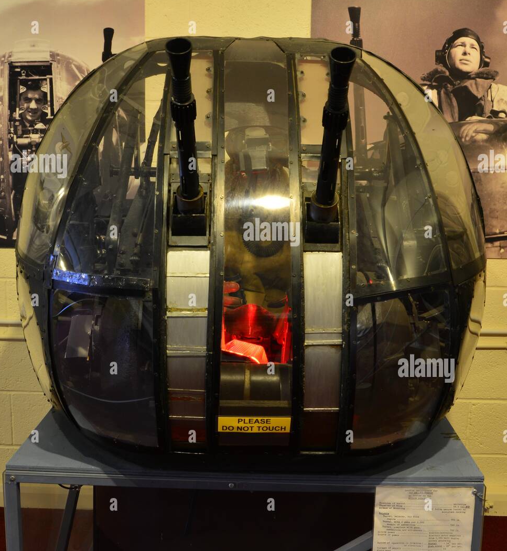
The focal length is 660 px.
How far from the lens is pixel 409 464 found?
1758mm

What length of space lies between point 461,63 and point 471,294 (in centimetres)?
164

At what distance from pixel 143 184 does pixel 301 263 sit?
0.47 metres

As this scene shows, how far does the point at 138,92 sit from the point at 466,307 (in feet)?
3.46

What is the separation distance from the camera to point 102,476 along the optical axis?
1708mm

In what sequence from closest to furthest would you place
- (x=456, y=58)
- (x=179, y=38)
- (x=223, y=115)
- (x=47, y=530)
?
(x=179, y=38) < (x=223, y=115) < (x=47, y=530) < (x=456, y=58)

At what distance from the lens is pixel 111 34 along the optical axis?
9.54 ft

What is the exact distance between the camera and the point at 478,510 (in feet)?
5.52

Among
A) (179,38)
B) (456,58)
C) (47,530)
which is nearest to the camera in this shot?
(179,38)

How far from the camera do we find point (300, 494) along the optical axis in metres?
2.10

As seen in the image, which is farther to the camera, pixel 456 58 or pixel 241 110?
pixel 456 58

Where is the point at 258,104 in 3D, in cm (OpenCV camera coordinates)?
(1, -45, 171)

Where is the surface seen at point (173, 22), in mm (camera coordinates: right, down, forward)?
(-358, -1132, 2924)

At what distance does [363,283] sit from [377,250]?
100 millimetres

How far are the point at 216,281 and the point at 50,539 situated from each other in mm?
1092

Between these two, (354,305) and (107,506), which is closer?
(354,305)

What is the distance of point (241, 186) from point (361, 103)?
0.64m

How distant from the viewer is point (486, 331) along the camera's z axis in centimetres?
307

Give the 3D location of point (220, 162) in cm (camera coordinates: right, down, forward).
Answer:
(-8, -27, 156)

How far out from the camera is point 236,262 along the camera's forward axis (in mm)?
1503

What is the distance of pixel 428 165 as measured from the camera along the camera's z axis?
5.49 ft

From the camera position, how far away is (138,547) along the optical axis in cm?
213
